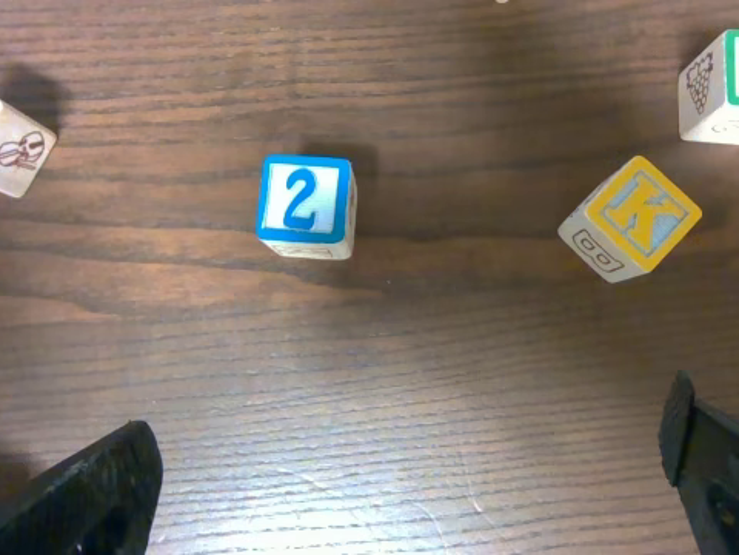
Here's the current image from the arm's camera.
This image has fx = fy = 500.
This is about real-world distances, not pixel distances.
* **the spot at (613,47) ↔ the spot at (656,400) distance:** 146 millimeters
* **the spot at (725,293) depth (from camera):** 187 millimeters
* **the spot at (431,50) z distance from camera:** 207 millimeters
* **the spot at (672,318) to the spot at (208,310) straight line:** 180 millimeters
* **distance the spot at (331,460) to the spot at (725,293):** 166 millimeters
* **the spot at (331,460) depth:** 186 millimeters
